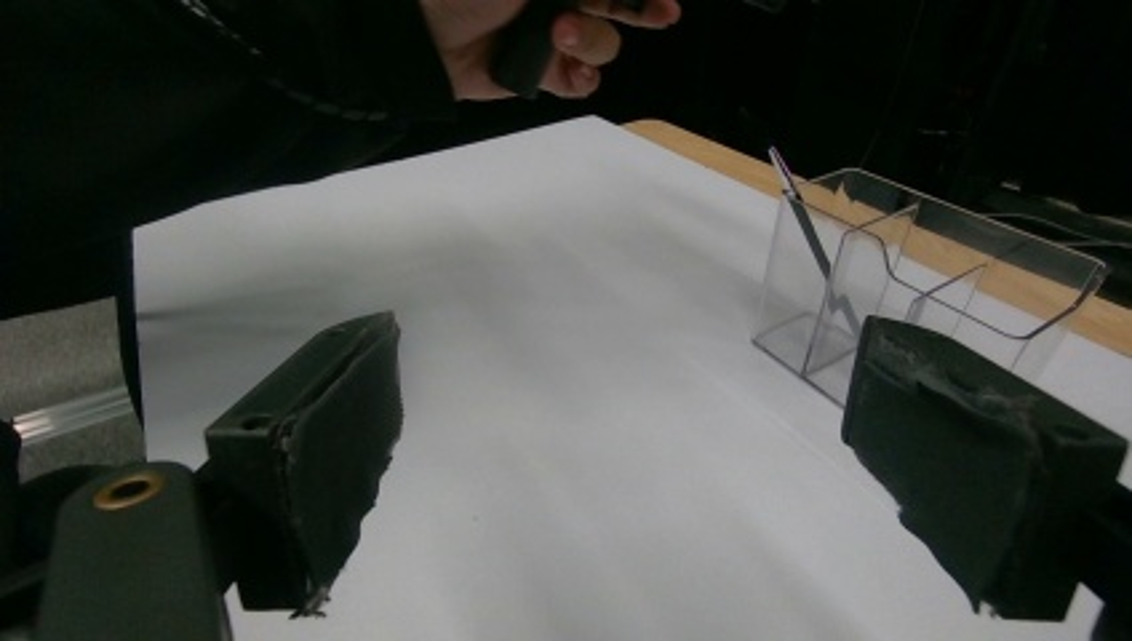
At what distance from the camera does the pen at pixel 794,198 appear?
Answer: 11.6 inches
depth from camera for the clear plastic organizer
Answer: 10.6 inches
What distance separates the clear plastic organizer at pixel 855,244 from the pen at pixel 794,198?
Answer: 1.6 inches
